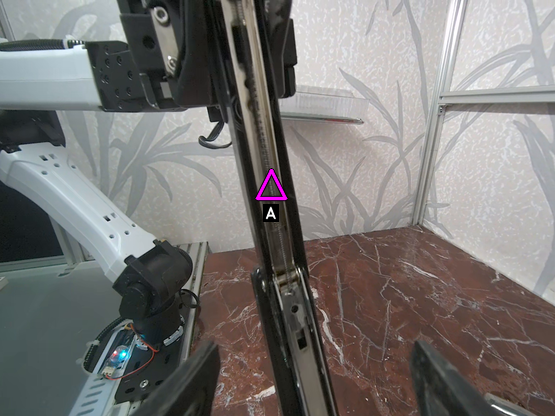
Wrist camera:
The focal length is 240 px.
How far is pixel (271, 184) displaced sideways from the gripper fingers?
Something like 1.8 cm left.

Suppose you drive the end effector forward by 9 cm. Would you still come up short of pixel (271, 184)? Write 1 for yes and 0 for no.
0

